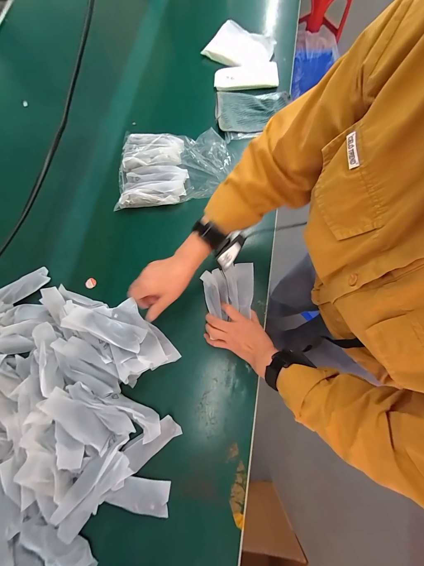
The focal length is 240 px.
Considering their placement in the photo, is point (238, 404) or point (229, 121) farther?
point (229, 121)

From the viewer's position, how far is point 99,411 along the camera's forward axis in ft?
1.40

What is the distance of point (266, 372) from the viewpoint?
16.32 inches

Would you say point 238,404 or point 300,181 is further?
point 238,404

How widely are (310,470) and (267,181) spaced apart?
5.076 feet

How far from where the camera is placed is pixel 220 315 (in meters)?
0.49

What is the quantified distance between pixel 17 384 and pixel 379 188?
619mm

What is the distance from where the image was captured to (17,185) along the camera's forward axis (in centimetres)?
79.6

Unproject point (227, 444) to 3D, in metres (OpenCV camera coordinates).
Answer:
(0.030, 0.313, 0.457)

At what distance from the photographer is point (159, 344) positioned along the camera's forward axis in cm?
49.3

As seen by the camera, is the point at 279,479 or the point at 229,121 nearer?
the point at 229,121

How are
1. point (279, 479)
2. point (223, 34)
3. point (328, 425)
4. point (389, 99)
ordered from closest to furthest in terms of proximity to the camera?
1. point (389, 99)
2. point (328, 425)
3. point (223, 34)
4. point (279, 479)

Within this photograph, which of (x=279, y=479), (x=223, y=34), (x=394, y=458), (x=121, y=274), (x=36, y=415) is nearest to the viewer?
(x=394, y=458)

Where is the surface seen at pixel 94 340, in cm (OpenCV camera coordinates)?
(-22.9, 11.2, 45.8)

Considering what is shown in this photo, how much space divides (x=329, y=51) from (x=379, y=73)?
1.87m

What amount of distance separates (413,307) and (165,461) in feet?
1.56

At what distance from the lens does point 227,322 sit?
47.2 centimetres

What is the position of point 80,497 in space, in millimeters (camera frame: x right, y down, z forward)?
(-220, 360, 394)

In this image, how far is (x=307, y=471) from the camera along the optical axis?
1.27m

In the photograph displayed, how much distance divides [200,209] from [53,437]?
574 mm

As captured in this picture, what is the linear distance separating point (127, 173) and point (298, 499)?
160.3cm

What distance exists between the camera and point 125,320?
48.7 cm

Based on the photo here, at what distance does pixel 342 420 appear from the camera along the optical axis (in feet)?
0.98
